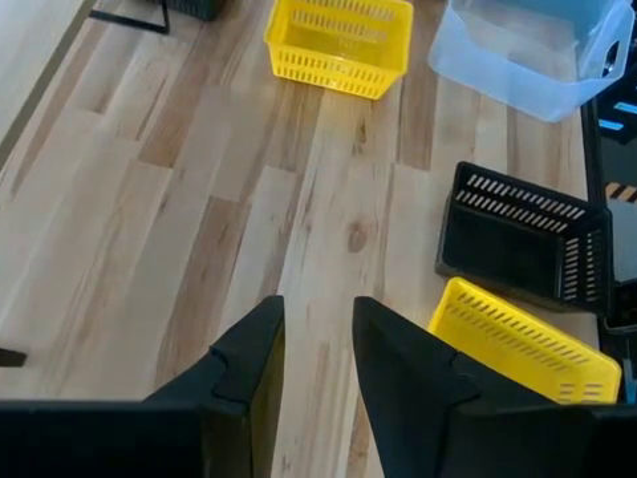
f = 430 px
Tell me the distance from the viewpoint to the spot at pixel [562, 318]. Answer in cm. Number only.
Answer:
44.3
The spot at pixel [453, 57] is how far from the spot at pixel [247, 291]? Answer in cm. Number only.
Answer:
36.5
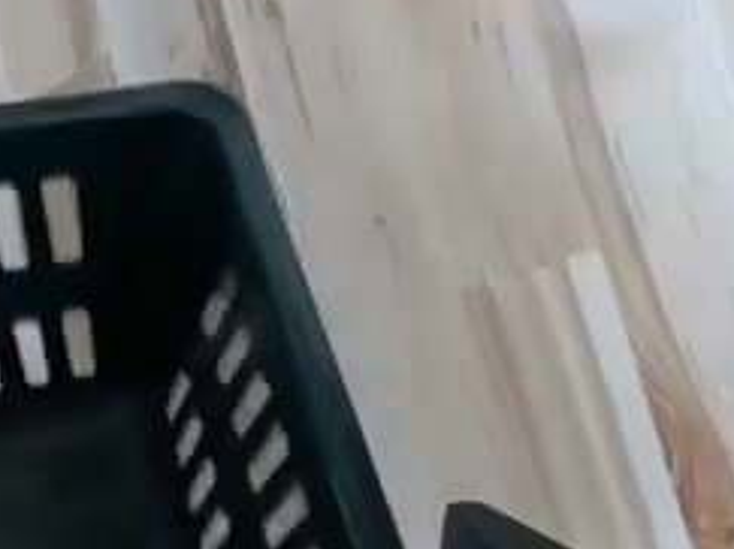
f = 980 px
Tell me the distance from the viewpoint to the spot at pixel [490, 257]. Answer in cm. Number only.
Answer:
29.7
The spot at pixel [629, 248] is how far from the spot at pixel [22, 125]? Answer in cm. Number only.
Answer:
18.2
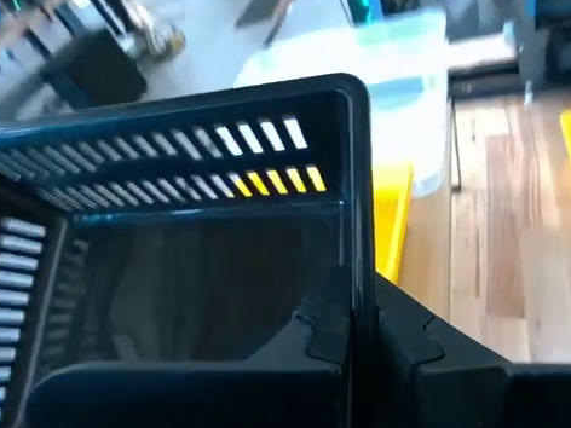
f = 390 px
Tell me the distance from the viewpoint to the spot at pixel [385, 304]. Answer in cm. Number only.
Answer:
7.9
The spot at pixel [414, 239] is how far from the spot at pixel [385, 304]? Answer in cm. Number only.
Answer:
25.7
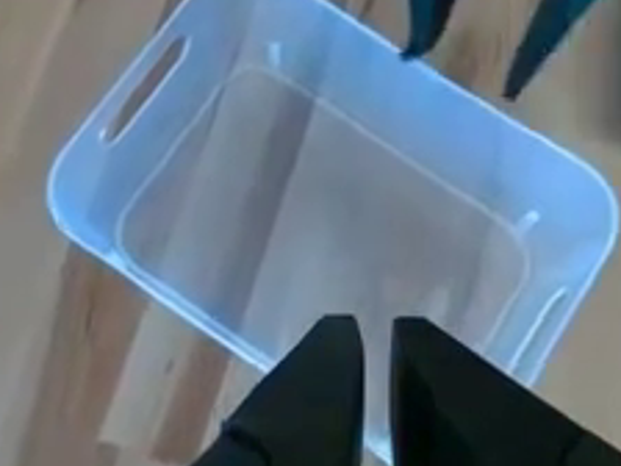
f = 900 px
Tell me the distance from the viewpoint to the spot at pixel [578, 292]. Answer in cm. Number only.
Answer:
42.9
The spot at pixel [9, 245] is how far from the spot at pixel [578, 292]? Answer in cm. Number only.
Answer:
27.1
